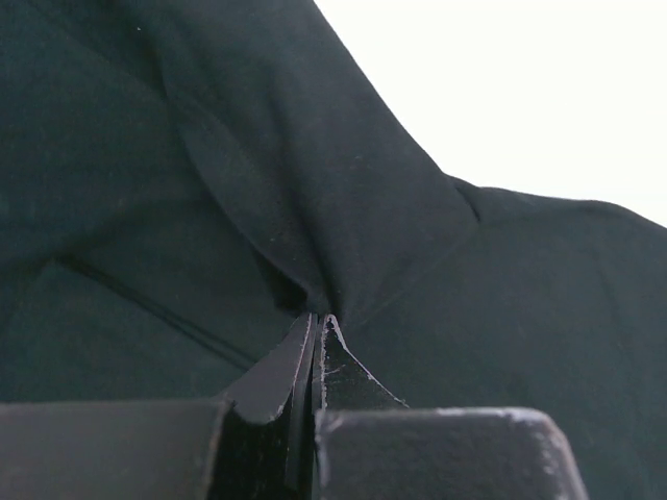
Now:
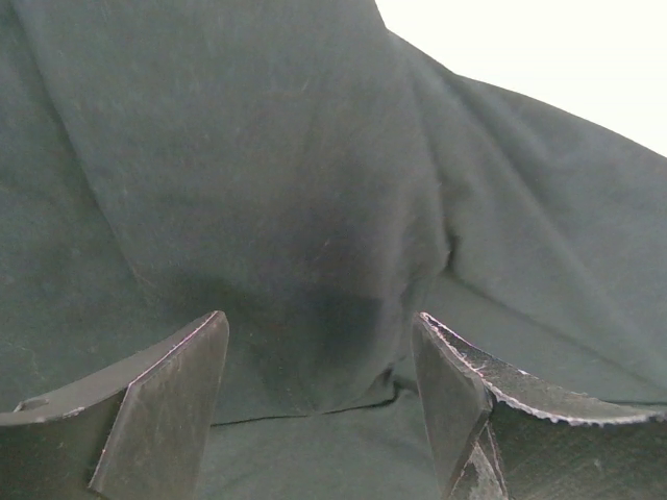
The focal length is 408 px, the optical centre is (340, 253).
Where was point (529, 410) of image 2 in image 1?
on the gripper
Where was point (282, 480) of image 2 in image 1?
out of view
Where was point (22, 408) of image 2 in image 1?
on the gripper
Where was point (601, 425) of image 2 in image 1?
on the gripper
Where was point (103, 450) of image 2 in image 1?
on the gripper
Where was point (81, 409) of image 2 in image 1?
on the gripper
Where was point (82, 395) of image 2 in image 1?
on the gripper
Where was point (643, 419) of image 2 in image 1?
on the gripper
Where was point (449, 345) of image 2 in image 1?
on the gripper
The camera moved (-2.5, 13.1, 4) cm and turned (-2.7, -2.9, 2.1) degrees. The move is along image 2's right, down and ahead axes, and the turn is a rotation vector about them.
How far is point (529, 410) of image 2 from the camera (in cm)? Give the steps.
In image 1: it moves with the camera, so can't triangulate
Estimated depth: about 6.3 cm
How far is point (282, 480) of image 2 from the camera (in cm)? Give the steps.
In image 1: out of view, so can't triangulate
Estimated depth: about 20.6 cm
